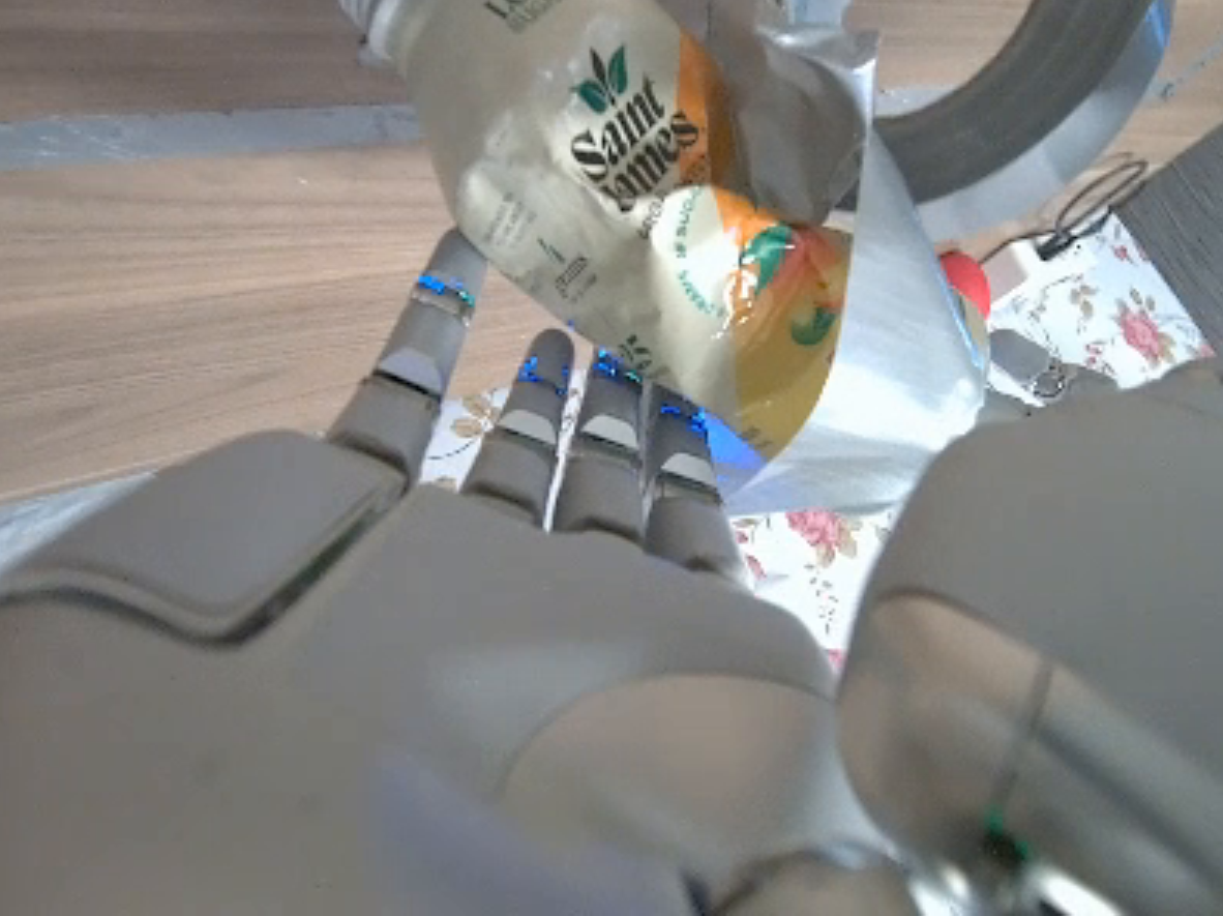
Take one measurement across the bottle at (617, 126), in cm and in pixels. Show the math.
Real size ≈ 5.6 cm
Opposite edges: (491, 262), (696, 42)
Apparent size = √((696 - 491)² + (262 - 42)²) = 301 px
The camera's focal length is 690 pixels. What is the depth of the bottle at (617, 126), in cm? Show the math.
Distance from the camera = focal length × real size / apparent size = 690 × 5.6 / 301 = 12.8 cm
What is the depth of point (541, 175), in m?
0.127
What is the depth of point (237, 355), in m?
0.340
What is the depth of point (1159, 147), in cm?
64.7
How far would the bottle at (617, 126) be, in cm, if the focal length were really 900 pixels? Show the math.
Distance from the camera = focal length × real size / apparent size = 900 × 5.6 / 301 = 16.7 cm
